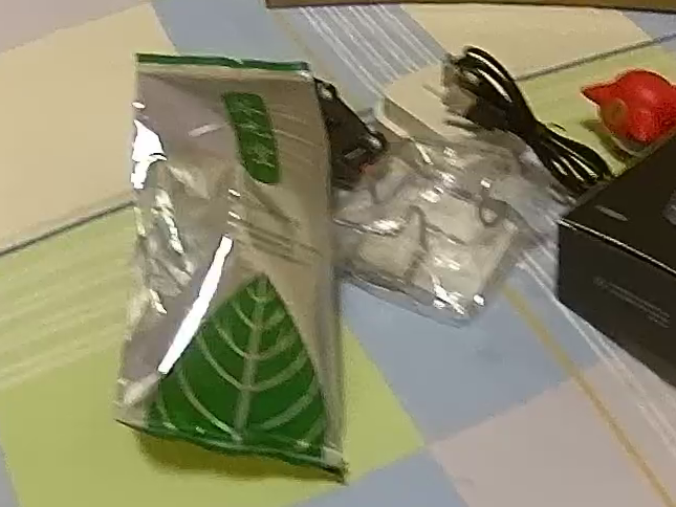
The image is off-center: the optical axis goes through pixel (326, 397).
Hey, could you tell me where the red toy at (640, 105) sits relative to the gripper camera? Give me x, y, z in cm, with the axes defined as x right, y down, z forward.
Answer:
(17.0, -12.5, 34.4)
